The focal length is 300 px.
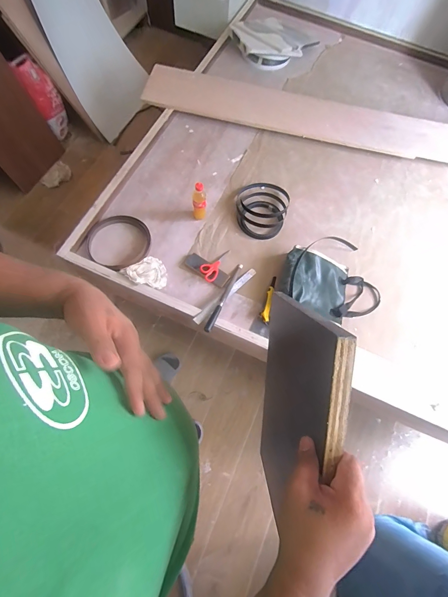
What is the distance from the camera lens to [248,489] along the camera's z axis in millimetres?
1193

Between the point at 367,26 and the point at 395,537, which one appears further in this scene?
the point at 367,26

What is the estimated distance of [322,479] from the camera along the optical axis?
0.313 m

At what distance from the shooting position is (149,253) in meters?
1.168

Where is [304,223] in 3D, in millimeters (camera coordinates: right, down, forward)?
(339, -314, 1258)

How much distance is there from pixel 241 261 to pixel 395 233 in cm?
67.6

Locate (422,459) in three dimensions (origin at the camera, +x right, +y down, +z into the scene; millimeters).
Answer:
(838, 679, 1260)

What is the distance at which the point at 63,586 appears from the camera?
6.74 inches

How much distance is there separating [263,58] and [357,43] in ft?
1.805

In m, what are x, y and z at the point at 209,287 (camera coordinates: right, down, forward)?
(-0.056, -0.043, 1.144)

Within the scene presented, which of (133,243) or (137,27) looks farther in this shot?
(137,27)

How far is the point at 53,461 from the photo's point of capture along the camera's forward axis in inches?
8.13

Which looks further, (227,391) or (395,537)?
(227,391)

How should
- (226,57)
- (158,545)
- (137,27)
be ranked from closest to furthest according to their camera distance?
(158,545) < (226,57) < (137,27)

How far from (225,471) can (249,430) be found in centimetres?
18.1

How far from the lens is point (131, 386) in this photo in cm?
31.3

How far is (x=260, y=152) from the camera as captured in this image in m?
1.366

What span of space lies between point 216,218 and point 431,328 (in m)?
0.944

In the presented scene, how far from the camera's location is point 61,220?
1.701m

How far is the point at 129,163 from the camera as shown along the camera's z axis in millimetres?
1294

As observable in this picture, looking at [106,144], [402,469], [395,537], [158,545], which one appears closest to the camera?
[158,545]

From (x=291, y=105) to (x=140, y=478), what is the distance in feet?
5.456

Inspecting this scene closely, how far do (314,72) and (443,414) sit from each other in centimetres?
170.3
